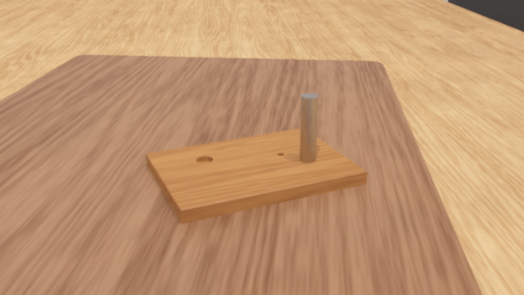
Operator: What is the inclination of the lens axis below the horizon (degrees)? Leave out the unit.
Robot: 23
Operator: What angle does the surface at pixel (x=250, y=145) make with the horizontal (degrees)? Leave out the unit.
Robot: 0
